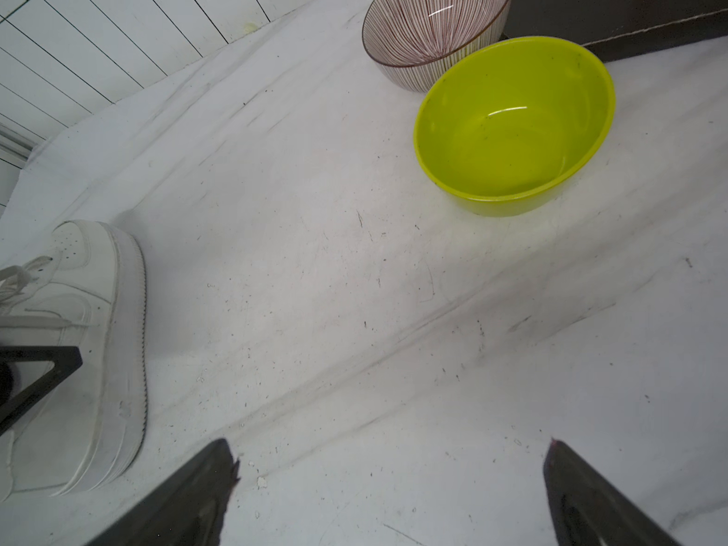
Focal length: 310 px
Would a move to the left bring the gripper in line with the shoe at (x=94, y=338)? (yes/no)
Yes.
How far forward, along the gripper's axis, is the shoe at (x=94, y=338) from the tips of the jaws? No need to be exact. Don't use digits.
Seventeen centimetres.
